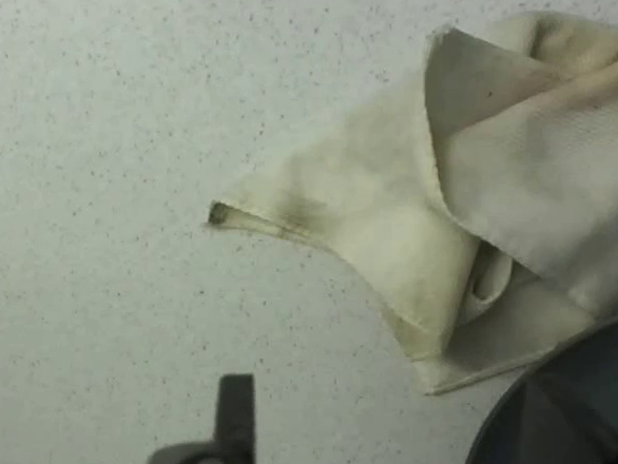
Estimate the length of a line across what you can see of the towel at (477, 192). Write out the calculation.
Real size: about 14.7 cm
Edges: (395, 83), (581, 330)
Apparent size = sqrt((581 - 395)^2 + (330 - 83)^2) = 309 px
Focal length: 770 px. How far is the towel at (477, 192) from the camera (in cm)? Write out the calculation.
Distance from the camera = focal length * real size / apparent size = 770 * 14.7 / 309 = 36.6 cm
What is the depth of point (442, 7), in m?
0.347
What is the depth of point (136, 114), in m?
0.422
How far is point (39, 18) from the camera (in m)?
0.426
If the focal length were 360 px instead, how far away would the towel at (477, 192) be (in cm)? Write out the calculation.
Distance from the camera = focal length * real size / apparent size = 360 * 14.7 / 309 = 17.1 cm
